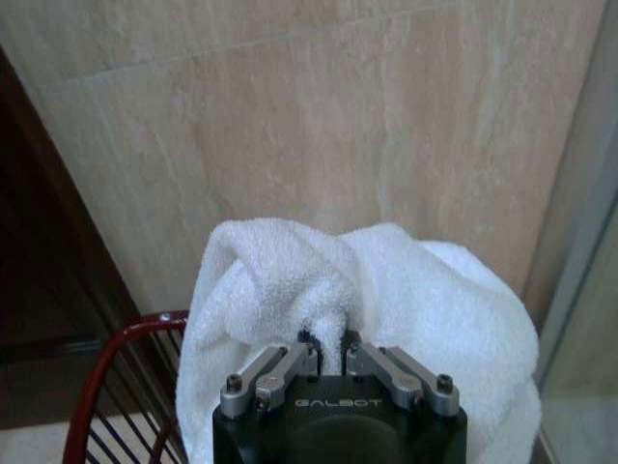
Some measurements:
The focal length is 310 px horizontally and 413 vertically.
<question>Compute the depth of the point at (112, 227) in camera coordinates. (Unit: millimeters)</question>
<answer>Maybe 331 mm.</answer>
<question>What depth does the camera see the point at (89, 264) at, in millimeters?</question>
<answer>It's roughly 335 mm from the lens.</answer>
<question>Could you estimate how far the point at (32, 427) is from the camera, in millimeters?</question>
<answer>Roughly 703 mm from the viewpoint.</answer>
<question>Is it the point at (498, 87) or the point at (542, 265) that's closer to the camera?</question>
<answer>Should be the point at (498, 87).</answer>
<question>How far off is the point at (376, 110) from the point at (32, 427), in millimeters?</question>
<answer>Straight line: 922 mm.</answer>
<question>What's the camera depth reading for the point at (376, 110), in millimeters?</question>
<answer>The depth is 271 mm.</answer>
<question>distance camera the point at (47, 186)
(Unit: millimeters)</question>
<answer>290 mm, roughly.</answer>
